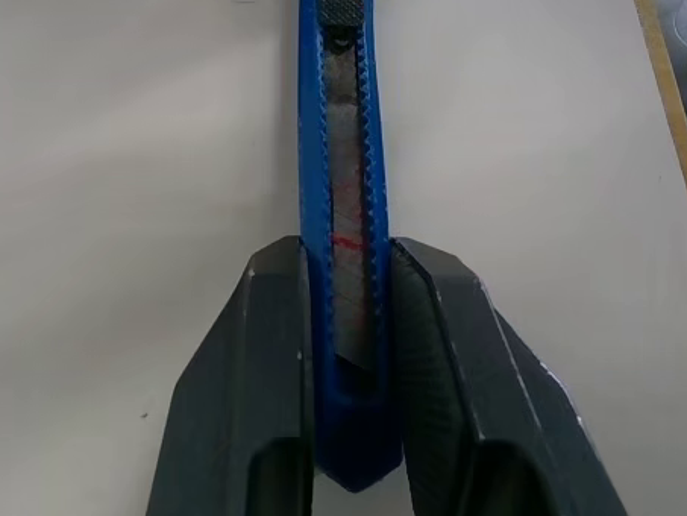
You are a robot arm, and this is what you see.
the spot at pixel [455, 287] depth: 7.7 cm
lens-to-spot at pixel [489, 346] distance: 6.9 cm
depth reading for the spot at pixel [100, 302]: 10.0 cm
